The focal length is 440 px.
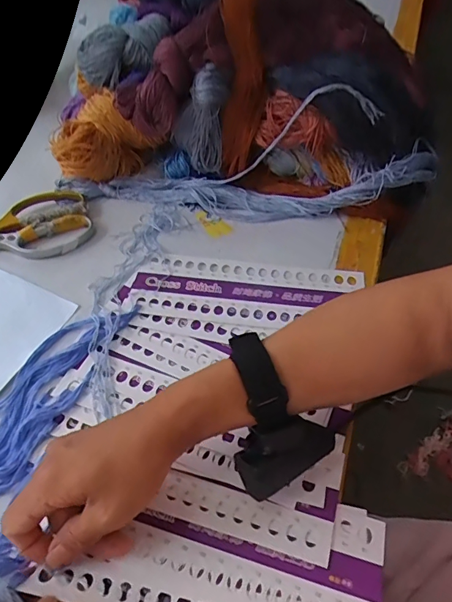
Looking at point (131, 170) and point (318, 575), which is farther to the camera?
point (131, 170)

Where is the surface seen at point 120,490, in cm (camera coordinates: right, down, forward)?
(-6.5, 11.6, 26.8)

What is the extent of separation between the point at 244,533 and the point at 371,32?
0.58m

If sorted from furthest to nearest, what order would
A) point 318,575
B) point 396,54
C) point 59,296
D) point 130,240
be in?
point 396,54
point 130,240
point 59,296
point 318,575

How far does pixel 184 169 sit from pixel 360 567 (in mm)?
471

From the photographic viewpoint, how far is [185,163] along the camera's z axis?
0.57 m

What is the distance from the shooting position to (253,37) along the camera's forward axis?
485 mm

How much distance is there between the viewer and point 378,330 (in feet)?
0.98

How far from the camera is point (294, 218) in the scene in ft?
1.73

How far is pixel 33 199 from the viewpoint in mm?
545

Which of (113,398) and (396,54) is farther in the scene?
(396,54)

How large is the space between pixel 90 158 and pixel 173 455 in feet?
1.32

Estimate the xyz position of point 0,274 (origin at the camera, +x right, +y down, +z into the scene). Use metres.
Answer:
(-0.247, -0.029, 0.481)

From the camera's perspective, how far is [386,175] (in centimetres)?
50.8

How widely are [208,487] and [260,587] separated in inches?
3.00

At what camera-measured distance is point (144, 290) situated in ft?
1.52

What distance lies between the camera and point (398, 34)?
1042 millimetres

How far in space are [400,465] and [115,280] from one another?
84.7cm

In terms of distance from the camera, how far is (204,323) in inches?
17.21

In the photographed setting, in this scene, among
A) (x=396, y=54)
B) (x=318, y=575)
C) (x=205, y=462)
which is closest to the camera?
(x=318, y=575)

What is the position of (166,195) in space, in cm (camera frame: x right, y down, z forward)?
(-7.5, -13.3, 55.3)

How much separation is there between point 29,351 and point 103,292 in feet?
0.31

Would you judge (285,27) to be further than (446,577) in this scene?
Yes
